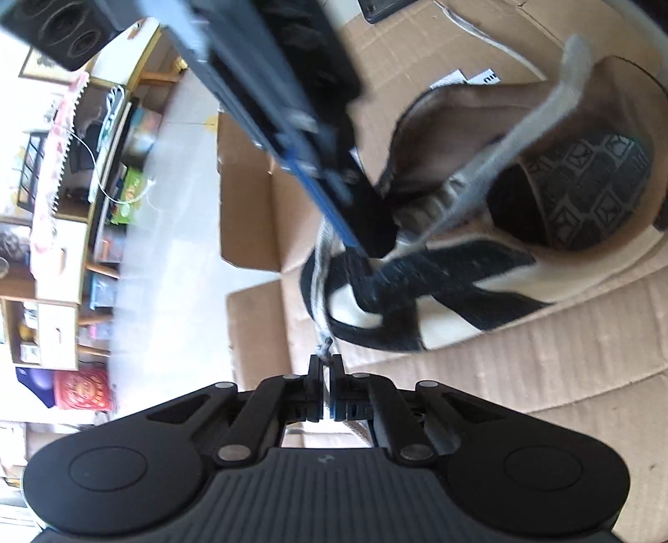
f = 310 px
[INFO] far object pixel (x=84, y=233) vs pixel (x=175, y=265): Pixel (x=84, y=233).
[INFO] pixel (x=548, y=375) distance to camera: 12.4cm.
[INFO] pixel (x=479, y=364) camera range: 15.3cm.
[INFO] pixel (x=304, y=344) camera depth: 25.5cm.
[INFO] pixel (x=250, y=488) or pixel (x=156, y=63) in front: Pixel (x=250, y=488).
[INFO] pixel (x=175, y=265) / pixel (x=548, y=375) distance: 58.7cm.
